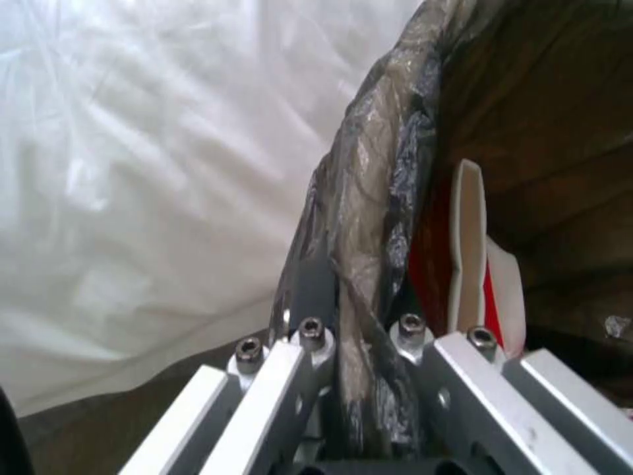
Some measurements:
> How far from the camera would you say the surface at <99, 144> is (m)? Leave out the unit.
0.244
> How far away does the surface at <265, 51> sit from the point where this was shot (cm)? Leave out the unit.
25.3
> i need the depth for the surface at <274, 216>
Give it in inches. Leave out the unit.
12.1
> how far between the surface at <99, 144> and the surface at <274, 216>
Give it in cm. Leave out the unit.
14.7
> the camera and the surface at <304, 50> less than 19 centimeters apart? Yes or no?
No.
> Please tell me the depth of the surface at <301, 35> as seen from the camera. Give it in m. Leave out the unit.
0.256
